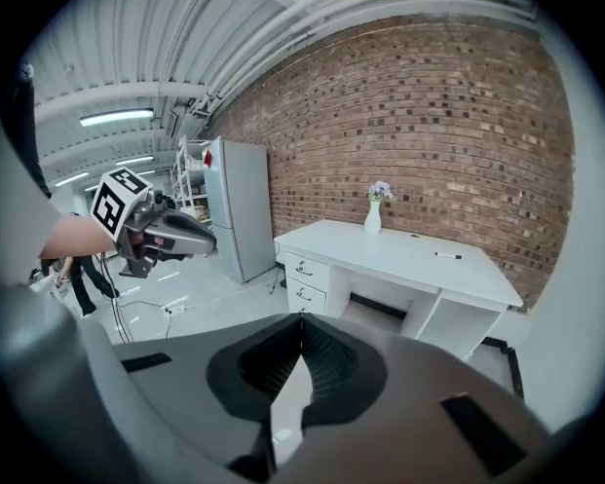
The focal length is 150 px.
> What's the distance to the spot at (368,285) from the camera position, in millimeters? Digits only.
1191
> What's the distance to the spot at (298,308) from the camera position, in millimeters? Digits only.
1040
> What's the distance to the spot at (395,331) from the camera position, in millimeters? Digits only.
982
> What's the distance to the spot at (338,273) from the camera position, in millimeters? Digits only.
878
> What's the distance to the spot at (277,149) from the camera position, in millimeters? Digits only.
1476
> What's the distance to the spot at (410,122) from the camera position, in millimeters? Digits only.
680
